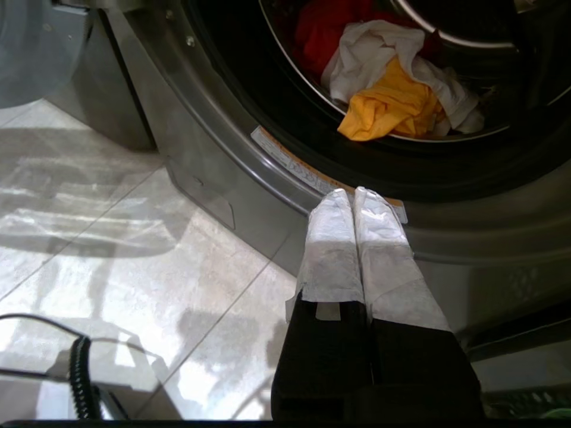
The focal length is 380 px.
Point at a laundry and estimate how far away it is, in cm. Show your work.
Pixel: (395, 83)
Opposite edges: (363, 141), (423, 83)
Apparent size = sqrt((423 - 363)**2 + (141 - 83)**2) = 83 px
Physical size ~ 11.6 cm
Depth = focal length * physical size / apparent size = 380 * 11.6 / 83 = 53.1 cm
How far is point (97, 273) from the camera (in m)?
0.746
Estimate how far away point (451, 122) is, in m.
0.546
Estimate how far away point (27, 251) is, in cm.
74.1
